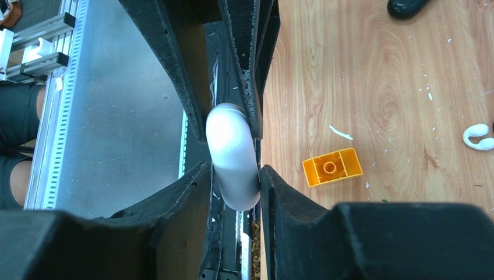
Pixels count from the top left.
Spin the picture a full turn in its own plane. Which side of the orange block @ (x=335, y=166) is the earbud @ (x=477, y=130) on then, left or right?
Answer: right
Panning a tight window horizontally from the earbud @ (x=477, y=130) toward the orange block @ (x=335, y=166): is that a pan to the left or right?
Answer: left
